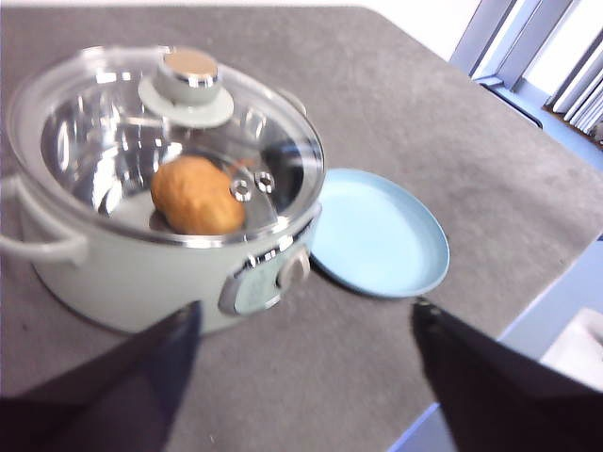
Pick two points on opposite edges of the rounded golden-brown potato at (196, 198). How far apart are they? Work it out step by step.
True span: about 6.3 cm
Opposite edges: (164, 214), (230, 182)
Apparent span = sqrt((230 - 164)^2 + (214 - 182)^2) = 73 px
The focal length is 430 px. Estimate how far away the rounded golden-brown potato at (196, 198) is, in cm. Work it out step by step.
Distance = focal length * true span / apparent span = 430 * 6.3 / 73 = 37.1 cm
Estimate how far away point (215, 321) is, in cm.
34.1
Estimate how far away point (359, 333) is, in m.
0.431
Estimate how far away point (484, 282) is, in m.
0.538
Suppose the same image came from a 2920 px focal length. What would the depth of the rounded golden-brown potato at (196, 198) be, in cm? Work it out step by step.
Distance = focal length * true span / apparent span = 2920 * 6.3 / 73 = 252.0 cm
